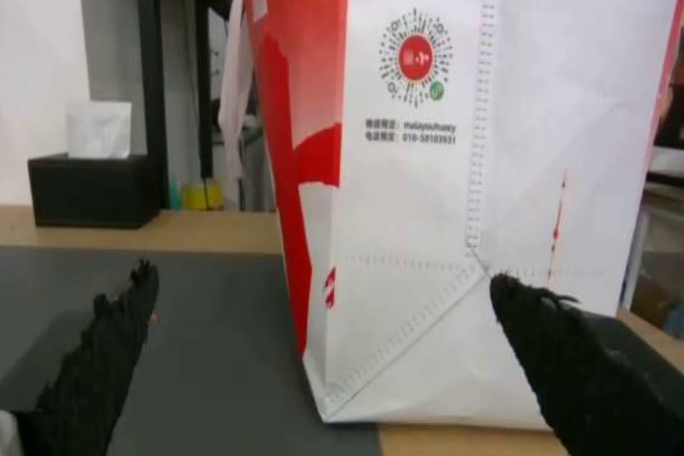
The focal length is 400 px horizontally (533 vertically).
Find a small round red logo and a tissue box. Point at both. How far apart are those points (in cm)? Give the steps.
Small round red logo: pixel (417, 57), depth ≈ 24.6 cm
Tissue box: pixel (77, 192), depth ≈ 72.8 cm
Offset in the image plane ≈ 47.4 cm
Depth offset = 72.8 − 24.6 = 48.2 cm
Distance = √(offset in the image plane² + depth offset²) = √(47.4² + 48.2²) = 67.6 cm
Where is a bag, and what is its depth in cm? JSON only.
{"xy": [458, 129], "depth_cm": 25.2}
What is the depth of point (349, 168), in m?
0.260
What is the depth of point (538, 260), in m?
0.265
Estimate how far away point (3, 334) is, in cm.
41.1
